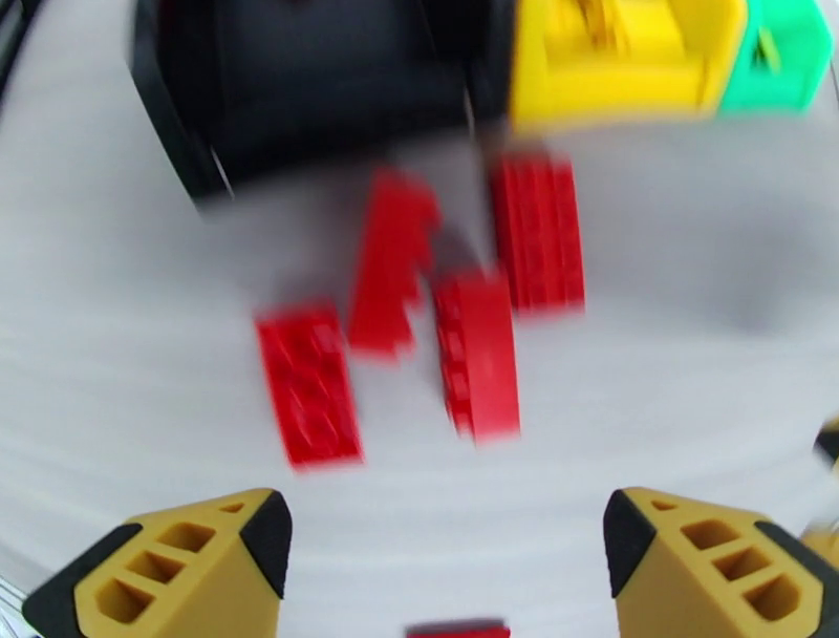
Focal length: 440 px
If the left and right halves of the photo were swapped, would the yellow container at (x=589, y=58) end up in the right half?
no

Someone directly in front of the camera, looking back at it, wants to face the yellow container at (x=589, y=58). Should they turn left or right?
left

